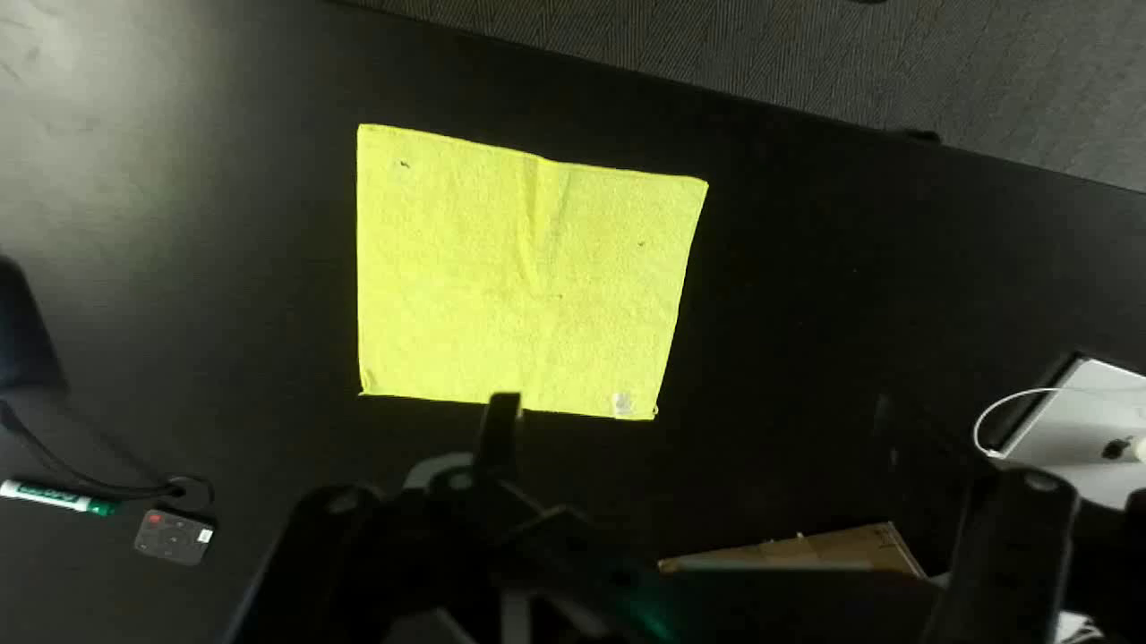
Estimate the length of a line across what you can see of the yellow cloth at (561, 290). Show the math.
Actual span ≈ 36.6 cm
Edge pixels: (358, 256), (677, 310)
Span in the image = sqrt((677 - 358)^2 + (310 - 256)^2) = 324 px
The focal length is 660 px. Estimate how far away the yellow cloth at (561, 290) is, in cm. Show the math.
Distance from the camera = focal length * actual span / span in the image = 660 * 36.6 / 324 = 74.6 cm
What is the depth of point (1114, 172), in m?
1.61
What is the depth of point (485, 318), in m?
0.76
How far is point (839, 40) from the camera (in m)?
1.41
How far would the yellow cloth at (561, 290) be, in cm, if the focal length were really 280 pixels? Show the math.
Distance from the camera = focal length * actual span / span in the image = 280 * 36.6 / 324 = 31.6 cm
